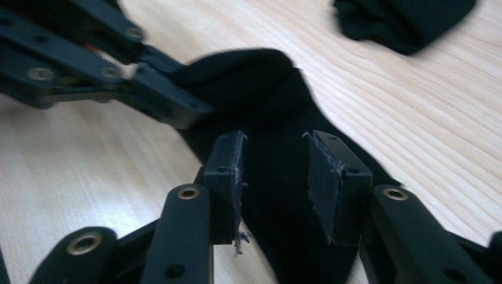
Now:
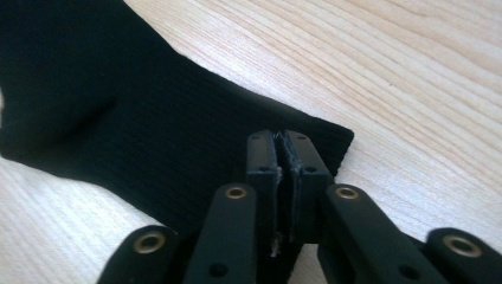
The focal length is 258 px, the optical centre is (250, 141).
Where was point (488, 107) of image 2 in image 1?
out of view
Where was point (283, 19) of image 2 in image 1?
[425, 189]
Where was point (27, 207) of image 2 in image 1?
out of view
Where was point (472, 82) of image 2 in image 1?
out of view
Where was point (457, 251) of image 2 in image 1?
on the gripper
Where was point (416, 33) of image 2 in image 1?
out of view
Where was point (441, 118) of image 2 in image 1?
out of view
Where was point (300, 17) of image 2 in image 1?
[443, 190]
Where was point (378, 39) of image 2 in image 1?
out of view
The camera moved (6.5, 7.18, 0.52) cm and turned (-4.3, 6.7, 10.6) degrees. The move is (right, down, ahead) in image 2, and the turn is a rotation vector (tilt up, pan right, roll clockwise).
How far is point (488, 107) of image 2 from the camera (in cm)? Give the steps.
In image 1: out of view, so can't triangulate
Estimated depth ≈ 12.8 cm
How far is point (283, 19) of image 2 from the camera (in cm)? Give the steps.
In image 1: (425, 189)
Lens distortion: small
Corrected for the turn = (425, 189) rotated by (4.3, -6.7, -10.6) degrees = (387, 139)
Shift in y = 139 − 19 = 120 px
Pixels from centre = 139 − 141 = -2 px
Depth = (focal length × move down − pixels from centre × move ahead) / shift = (258 × 7.18 − (-2) × 0.52) / 120 = (1852.44 − (-1.04)) / 120 = 1853.48 / 120 = 15.4 cm
